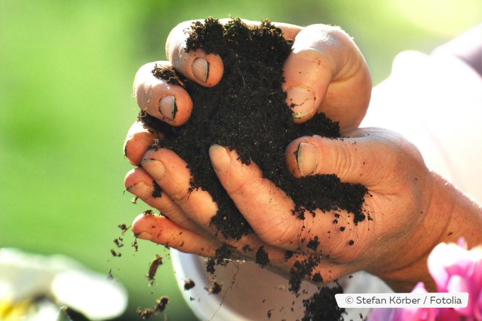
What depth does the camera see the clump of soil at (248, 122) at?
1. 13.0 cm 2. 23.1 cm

2. 23.1 cm

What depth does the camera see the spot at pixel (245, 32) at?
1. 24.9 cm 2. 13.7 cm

1. 24.9 cm

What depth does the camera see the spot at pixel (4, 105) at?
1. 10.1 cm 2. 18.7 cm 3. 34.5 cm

3. 34.5 cm

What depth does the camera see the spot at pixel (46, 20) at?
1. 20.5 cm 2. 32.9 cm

2. 32.9 cm

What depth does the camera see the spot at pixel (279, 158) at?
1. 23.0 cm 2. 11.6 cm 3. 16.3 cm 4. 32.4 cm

1. 23.0 cm

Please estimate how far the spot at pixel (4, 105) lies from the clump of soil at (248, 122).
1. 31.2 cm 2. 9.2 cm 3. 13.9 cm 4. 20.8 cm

4. 20.8 cm

